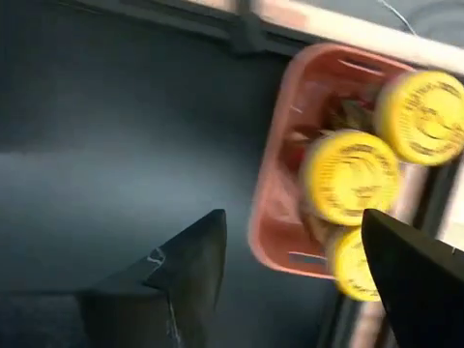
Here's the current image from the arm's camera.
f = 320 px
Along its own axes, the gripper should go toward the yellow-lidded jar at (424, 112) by 69 mm to the right and 27 mm up.
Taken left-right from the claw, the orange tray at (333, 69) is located 33 mm to the right.
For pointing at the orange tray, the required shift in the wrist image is up.
